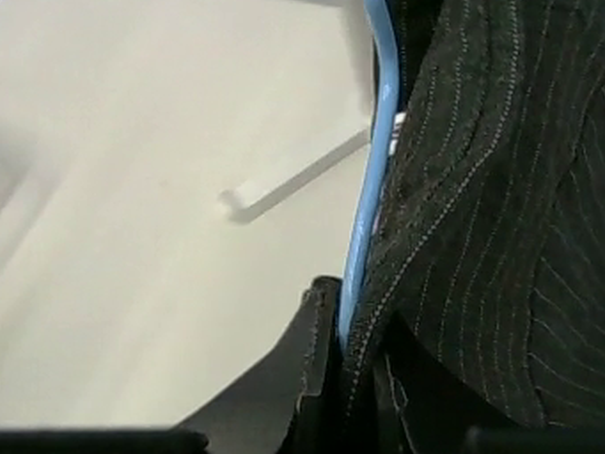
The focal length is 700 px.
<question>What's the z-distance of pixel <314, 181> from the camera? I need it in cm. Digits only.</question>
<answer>68.4</answer>
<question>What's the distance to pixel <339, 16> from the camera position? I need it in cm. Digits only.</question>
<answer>78.8</answer>
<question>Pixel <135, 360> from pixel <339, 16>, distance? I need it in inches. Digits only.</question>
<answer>17.1</answer>
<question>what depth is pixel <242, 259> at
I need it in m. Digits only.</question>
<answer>0.662</answer>
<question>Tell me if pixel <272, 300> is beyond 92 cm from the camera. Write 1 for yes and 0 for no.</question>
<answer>0</answer>
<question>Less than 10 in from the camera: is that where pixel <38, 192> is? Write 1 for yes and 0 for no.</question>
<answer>0</answer>
